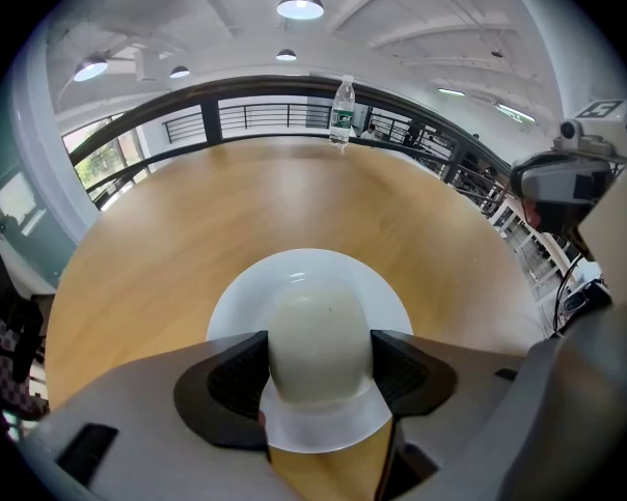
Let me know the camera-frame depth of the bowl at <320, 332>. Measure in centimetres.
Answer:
6.9
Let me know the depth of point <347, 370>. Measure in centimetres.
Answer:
6.2
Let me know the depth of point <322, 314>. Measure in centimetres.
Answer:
7.6
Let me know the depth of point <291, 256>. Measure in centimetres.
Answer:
14.6
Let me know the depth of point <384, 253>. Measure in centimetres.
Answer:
17.0
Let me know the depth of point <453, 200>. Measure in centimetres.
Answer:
30.8
